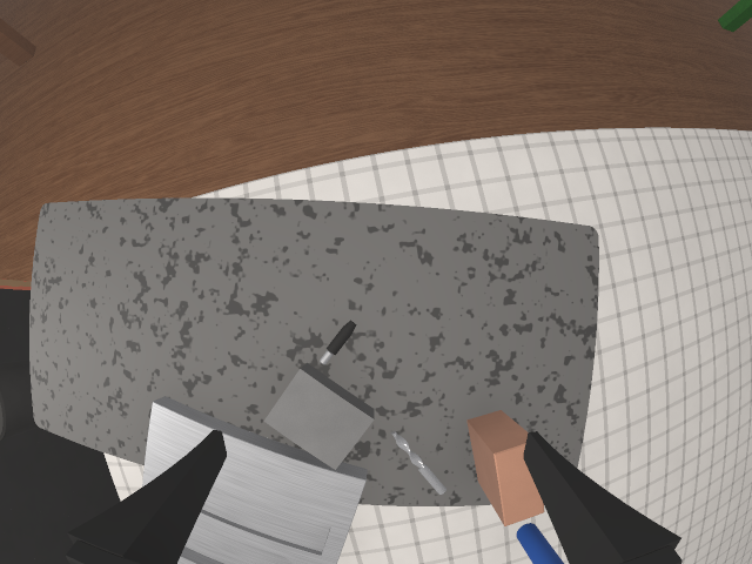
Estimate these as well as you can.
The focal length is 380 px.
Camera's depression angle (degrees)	87°
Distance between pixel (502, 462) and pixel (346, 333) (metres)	0.138 m
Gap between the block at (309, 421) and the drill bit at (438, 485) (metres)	0.021 m
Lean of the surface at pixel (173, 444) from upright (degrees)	90°
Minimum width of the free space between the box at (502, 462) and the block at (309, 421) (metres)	0.071 m
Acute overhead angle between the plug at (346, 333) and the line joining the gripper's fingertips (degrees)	52°
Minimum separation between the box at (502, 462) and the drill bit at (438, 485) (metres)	0.027 m
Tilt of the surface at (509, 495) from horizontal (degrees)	0°
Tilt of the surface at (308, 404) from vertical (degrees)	90°
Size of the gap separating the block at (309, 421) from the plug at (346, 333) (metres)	0.007 m
